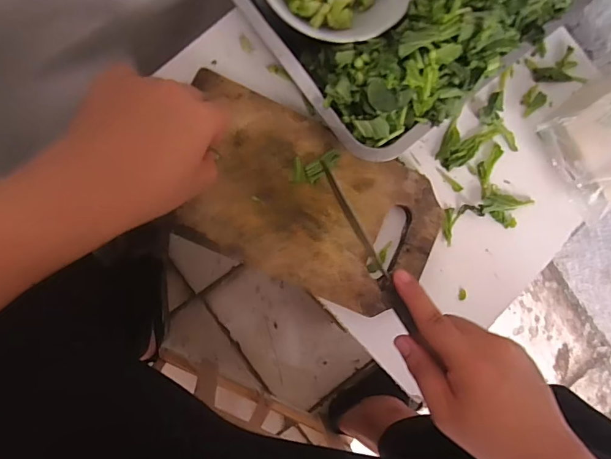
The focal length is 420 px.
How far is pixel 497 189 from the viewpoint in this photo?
460 mm

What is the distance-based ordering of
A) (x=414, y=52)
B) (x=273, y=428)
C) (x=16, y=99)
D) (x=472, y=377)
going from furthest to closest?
(x=273, y=428)
(x=16, y=99)
(x=414, y=52)
(x=472, y=377)

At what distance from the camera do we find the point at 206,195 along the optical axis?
1.294 ft

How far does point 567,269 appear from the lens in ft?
2.638

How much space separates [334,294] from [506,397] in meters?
0.173

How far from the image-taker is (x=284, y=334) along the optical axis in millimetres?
763

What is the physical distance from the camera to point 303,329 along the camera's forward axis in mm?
768

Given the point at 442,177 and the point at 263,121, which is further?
the point at 442,177

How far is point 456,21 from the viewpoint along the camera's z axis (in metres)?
0.370

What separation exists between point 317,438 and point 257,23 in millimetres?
680

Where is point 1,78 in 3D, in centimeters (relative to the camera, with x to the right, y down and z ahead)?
(-29.4, -14.6, 40.5)

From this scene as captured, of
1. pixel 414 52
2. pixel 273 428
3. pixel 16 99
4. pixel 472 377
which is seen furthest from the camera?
pixel 273 428

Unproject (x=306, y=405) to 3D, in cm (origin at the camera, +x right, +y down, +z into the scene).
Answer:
(0.2, 32.0, 76.1)

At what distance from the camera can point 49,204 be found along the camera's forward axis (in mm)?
243

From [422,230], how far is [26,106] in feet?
1.470

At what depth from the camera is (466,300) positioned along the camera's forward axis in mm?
447

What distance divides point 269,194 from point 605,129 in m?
0.350

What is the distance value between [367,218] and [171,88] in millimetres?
224

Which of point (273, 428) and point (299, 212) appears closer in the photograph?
point (299, 212)

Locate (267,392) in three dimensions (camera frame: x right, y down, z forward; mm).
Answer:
(-68, 291, 750)

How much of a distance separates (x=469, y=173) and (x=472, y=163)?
0.013m

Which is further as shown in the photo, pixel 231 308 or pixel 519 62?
pixel 231 308

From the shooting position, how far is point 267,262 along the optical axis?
0.402 m
